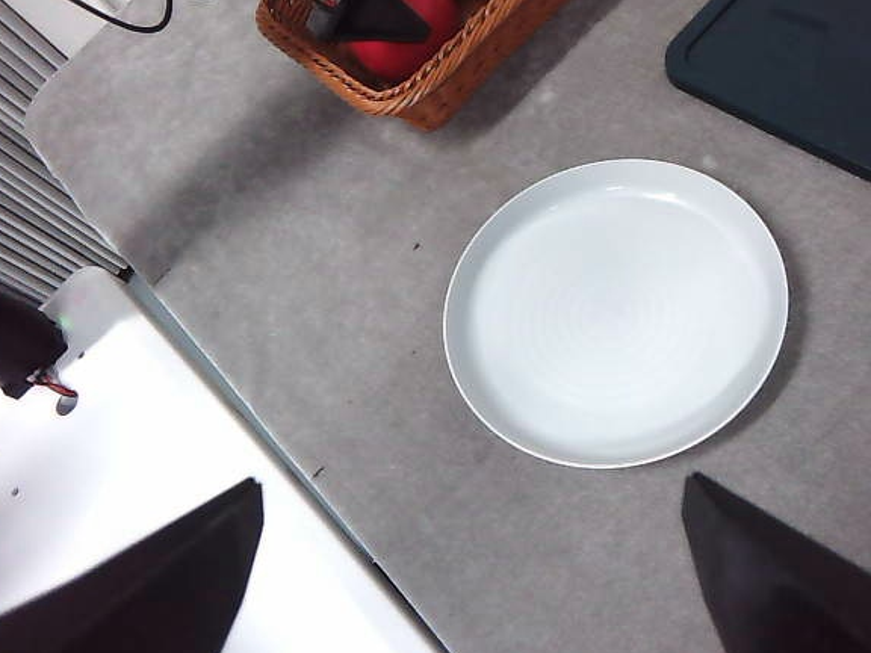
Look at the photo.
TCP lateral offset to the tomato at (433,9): Left: 1.1 inches
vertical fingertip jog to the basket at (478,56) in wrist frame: Up: 3.1 inches
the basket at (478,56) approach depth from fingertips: 15.5 inches
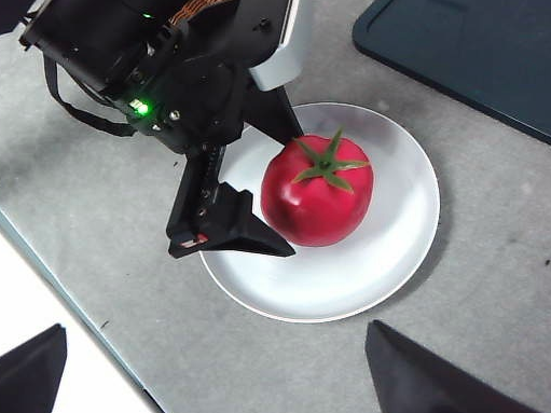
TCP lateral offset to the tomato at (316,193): Right: 2.4 inches
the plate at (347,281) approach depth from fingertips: 8.3 inches
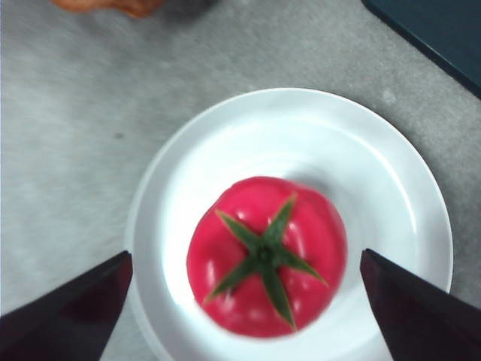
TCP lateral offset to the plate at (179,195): Left: 1.8 inches
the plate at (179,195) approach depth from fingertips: 4.1 inches
